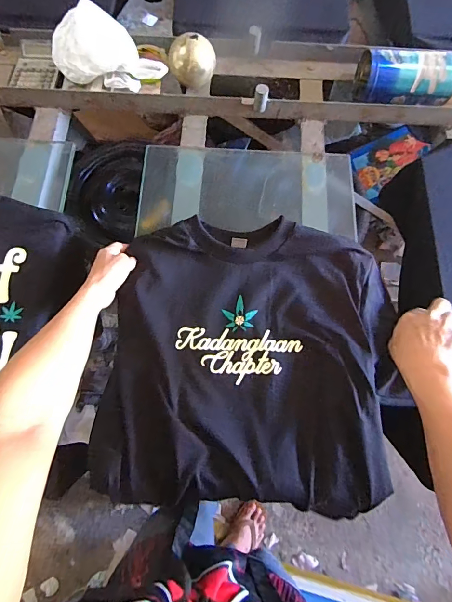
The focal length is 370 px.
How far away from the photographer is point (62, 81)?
2.472ft

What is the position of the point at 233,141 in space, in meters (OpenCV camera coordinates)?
(0.027, -0.565, 1.277)

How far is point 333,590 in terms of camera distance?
132.0 cm

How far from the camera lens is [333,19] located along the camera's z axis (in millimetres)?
813

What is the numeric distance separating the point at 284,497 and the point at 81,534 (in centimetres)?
117.8

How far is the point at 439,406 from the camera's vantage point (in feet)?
1.466

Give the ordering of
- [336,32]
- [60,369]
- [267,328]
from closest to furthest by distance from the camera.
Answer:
1. [60,369]
2. [267,328]
3. [336,32]

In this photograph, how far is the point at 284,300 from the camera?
2.096 ft

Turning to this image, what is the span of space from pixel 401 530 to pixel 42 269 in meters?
1.603

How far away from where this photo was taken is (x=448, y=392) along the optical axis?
0.448 m

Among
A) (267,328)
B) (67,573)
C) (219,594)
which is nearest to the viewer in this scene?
(219,594)

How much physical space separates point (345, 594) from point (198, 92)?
1588 millimetres

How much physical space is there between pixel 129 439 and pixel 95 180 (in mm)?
964

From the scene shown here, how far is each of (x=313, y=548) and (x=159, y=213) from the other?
1.365m

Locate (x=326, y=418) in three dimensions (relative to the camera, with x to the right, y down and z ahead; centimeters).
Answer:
(15.4, 17.9, 58.1)

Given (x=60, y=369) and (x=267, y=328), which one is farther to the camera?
(x=267, y=328)

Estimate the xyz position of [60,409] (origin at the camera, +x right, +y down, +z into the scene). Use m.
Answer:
(-0.189, 0.123, 0.433)

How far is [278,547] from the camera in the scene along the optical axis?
4.636 feet

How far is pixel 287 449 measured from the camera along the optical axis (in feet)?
1.899

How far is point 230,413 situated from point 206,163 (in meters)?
0.464

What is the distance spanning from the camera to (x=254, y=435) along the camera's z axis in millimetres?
588

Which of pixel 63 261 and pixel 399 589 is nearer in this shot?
pixel 63 261

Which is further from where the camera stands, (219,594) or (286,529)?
(286,529)
